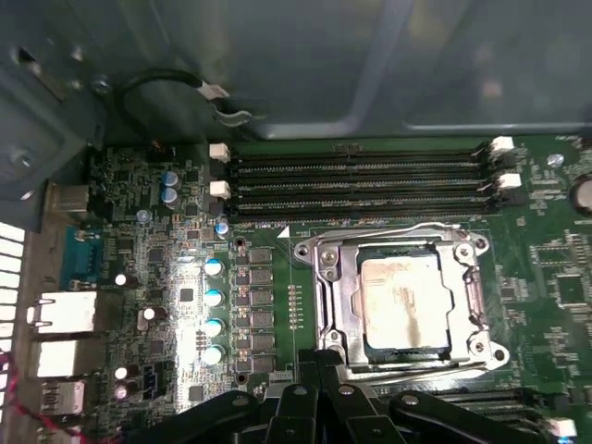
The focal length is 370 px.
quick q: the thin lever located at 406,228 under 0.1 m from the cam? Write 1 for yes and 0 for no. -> 0
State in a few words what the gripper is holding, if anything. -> nothing visible
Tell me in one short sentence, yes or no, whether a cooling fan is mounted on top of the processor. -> No, the top of the processor is bare.
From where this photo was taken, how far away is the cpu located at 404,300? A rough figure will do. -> That's 0.18 m.
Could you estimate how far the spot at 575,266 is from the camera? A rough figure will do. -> I'd estimate 0.19 m.
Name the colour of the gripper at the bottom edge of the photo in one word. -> Black
